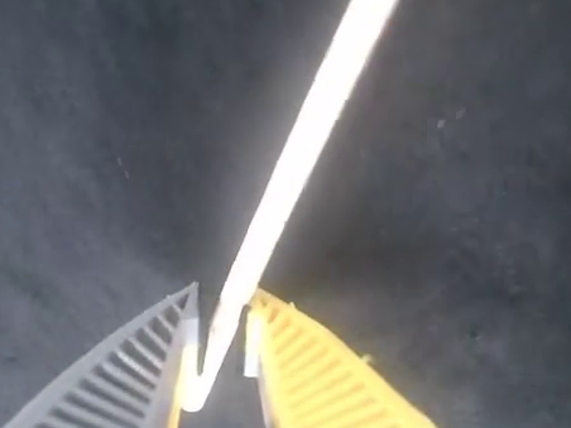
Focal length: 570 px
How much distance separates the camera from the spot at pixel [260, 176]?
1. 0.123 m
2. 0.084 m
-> 1
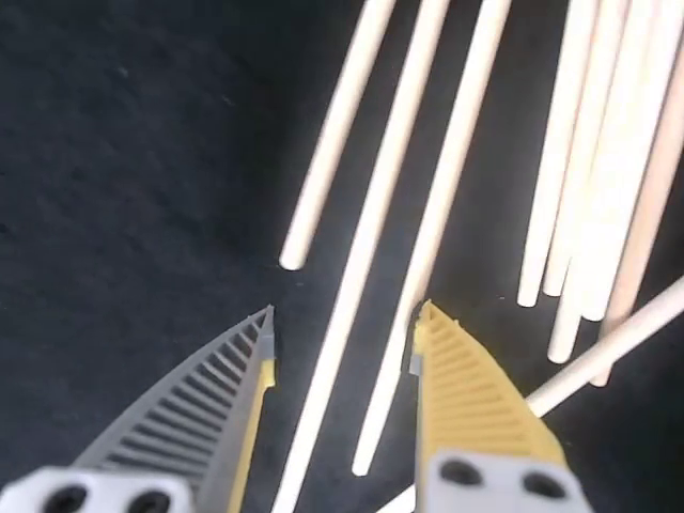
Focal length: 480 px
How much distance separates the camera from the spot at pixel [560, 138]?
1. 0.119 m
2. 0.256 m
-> 1
